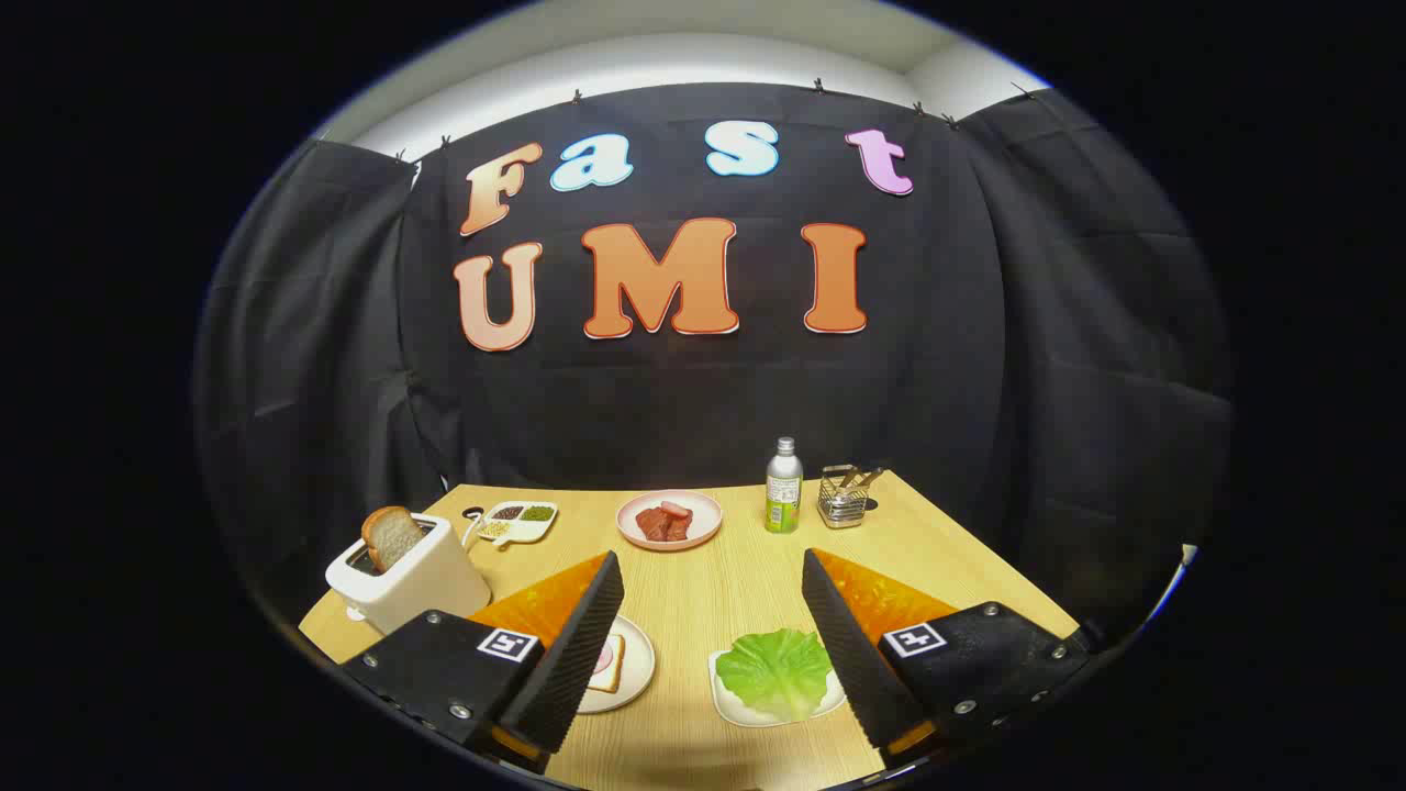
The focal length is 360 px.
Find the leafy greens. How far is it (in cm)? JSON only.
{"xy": [776, 670], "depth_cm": 29.9}
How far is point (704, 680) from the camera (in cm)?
29.7
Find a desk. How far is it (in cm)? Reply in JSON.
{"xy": [703, 593], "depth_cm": 46.5}
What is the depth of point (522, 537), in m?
0.567
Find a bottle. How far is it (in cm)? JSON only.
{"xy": [783, 486], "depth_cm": 58.4}
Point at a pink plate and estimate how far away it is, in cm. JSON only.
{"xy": [706, 521], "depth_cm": 66.5}
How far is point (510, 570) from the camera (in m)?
0.482
